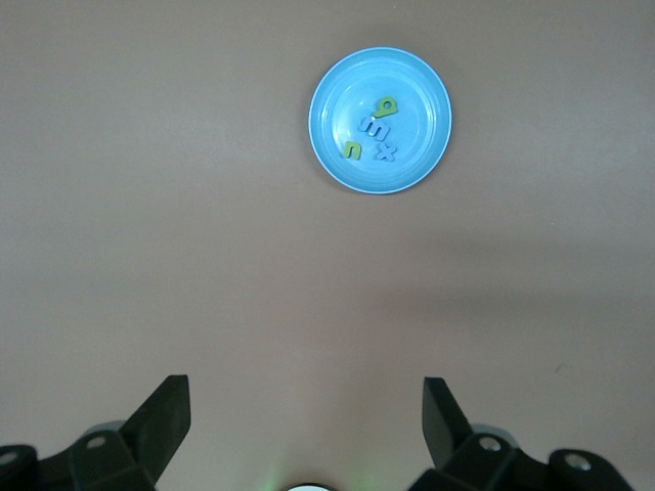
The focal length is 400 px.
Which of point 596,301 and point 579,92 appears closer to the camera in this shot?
point 579,92

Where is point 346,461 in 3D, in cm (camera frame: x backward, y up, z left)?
(-67.5, -36.3, -2.7)

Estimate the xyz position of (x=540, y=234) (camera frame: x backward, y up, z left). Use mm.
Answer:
(-594, 23, -316)

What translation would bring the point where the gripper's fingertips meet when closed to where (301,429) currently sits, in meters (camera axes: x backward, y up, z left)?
(-0.504, -0.241, 0.039)

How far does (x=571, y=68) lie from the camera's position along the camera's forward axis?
552 millimetres

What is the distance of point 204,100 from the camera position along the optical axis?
58.4 centimetres

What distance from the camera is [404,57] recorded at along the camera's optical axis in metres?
0.539

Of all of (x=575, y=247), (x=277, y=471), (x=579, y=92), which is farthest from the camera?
(x=277, y=471)

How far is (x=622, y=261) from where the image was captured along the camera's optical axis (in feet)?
1.954

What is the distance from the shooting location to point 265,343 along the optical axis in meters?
0.645

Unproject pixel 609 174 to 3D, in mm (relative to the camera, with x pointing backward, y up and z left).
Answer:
(-574, 110, -407)

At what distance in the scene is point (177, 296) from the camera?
639 millimetres

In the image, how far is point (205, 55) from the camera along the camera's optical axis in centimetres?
57.3

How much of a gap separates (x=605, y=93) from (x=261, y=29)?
0.497m

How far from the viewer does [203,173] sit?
60.3 centimetres

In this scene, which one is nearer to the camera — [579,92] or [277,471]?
[579,92]

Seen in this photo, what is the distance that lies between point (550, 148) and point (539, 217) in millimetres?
100

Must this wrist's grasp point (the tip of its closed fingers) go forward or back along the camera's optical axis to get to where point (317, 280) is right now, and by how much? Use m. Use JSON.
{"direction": "forward", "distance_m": 0.458}

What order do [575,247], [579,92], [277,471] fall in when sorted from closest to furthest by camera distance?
[579,92] < [575,247] < [277,471]

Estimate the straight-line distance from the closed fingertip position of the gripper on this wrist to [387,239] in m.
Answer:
0.459

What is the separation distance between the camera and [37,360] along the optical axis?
670 millimetres

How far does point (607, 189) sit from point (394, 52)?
0.370 metres

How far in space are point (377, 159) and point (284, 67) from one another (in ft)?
0.620

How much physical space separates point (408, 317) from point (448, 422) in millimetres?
518

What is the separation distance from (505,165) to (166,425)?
575 mm

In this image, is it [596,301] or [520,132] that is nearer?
[520,132]

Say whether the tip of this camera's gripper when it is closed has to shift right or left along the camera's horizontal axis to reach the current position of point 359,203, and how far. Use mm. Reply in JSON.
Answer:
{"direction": "right", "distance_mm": 54}
